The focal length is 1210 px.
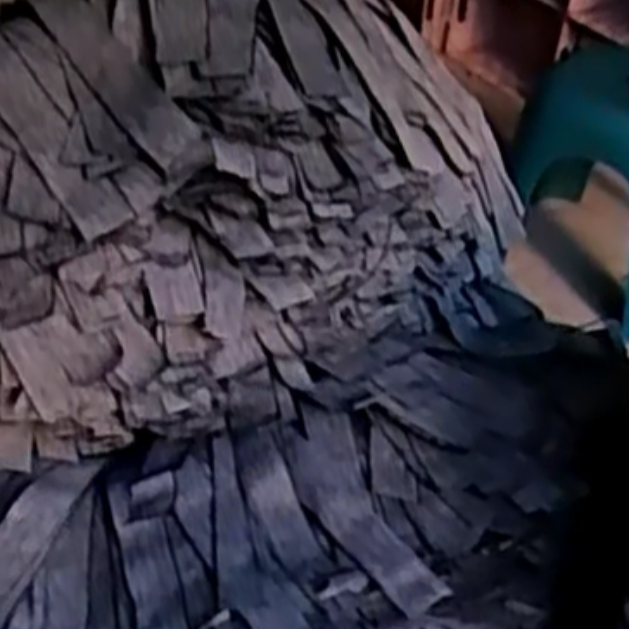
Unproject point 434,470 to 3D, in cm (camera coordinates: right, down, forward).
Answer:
(6.4, 8.4, 64.4)

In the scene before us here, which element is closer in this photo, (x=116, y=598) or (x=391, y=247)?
(x=116, y=598)

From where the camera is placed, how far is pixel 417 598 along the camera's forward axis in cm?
57.0

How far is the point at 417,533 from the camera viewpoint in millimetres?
606

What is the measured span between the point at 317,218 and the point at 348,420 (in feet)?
0.37

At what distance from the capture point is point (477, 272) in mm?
772

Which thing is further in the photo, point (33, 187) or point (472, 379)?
point (472, 379)

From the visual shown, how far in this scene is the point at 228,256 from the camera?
2.069ft

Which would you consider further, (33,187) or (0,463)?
(0,463)

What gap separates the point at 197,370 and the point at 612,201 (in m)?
1.30

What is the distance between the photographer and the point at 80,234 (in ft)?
1.92

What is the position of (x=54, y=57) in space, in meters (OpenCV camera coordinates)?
(-0.136, -0.135, 0.648)

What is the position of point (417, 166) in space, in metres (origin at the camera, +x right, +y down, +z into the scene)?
(0.058, -0.083, 0.678)

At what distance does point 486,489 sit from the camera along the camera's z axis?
62.1cm

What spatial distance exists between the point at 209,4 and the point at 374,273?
0.556ft

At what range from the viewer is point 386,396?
0.67m

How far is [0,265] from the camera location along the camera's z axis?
59.1cm

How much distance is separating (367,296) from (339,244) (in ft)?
0.14

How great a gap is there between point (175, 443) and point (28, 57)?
0.721 feet

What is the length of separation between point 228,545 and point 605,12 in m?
1.77

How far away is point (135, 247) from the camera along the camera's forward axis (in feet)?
1.99
